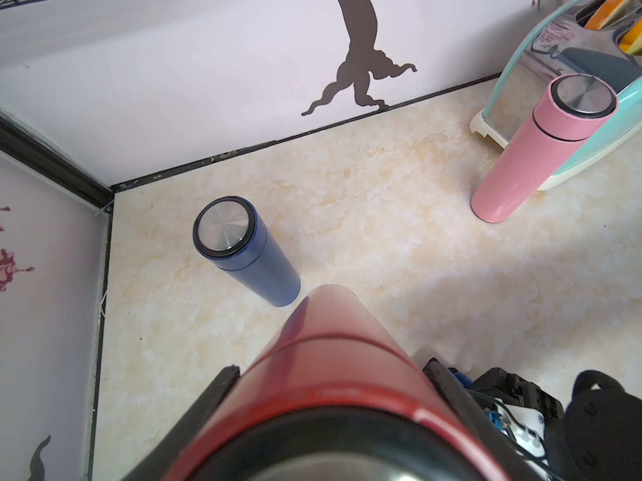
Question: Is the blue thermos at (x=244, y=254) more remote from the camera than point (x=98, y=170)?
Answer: No

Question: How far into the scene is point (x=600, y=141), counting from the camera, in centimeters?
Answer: 38.1 cm

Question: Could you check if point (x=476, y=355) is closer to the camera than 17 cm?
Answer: No

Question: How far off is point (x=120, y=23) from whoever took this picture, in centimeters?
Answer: 36.3 cm

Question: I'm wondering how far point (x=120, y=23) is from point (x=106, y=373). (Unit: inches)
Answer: 18.9 in

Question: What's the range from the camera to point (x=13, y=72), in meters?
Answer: 0.380 m

